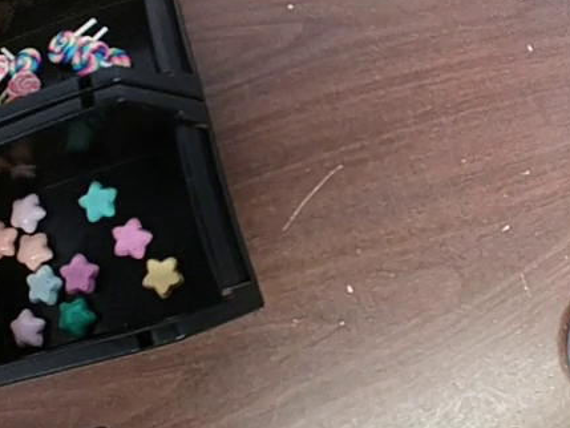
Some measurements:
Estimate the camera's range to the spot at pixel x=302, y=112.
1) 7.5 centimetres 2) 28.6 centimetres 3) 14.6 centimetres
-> 2) 28.6 centimetres
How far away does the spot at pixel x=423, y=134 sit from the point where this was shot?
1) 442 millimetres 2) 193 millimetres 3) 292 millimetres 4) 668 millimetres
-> 3) 292 millimetres
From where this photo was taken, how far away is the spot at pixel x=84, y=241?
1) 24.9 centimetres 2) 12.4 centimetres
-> 1) 24.9 centimetres
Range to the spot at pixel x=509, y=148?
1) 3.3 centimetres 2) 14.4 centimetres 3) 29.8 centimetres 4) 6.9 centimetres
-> 3) 29.8 centimetres
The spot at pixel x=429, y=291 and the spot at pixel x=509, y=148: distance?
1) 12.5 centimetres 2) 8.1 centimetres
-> 1) 12.5 centimetres
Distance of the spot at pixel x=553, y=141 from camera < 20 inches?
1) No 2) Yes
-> 2) Yes
